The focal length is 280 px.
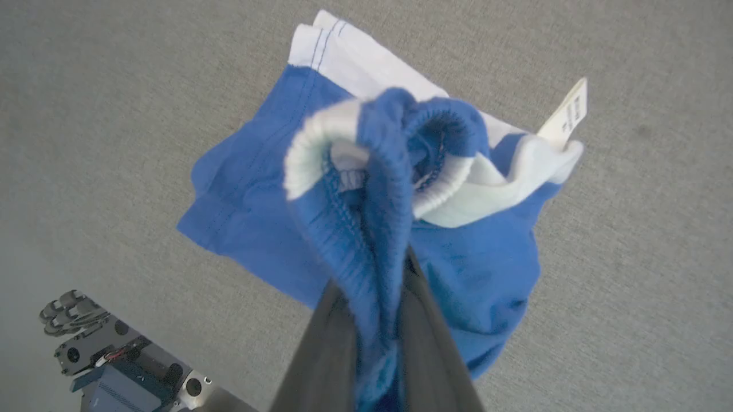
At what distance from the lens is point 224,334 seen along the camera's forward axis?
19.3cm

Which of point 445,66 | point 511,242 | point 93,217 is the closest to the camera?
point 511,242

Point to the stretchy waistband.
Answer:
(434, 122)

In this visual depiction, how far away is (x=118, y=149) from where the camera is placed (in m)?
0.193

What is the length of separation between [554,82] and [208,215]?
228 mm

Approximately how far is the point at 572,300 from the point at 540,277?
0.023m

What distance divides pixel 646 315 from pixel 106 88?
1.255 feet

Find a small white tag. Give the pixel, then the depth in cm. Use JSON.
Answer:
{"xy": [566, 114], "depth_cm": 16.8}

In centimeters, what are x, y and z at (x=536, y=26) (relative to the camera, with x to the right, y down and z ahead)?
(10.7, -11.2, 17.4)

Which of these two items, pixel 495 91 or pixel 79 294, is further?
pixel 79 294

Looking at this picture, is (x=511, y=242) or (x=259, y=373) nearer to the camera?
(x=511, y=242)

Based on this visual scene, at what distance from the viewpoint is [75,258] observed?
20.4cm

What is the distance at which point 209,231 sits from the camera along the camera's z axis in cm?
17.6

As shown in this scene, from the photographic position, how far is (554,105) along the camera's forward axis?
0.169m

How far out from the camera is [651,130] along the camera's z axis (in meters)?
0.165

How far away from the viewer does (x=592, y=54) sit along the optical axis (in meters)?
0.171

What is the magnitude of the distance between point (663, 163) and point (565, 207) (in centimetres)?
6.7

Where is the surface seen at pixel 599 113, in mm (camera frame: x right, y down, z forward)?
(141, -55, 168)

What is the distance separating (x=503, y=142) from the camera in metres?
0.163
